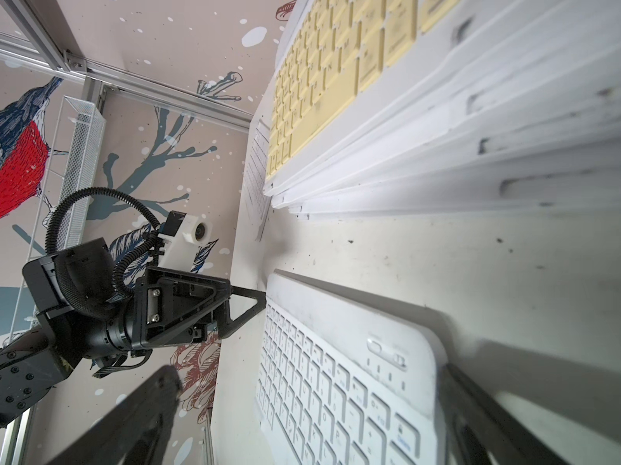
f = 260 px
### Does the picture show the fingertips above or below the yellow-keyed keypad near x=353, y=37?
below

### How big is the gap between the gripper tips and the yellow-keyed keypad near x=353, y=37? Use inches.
5.5 in

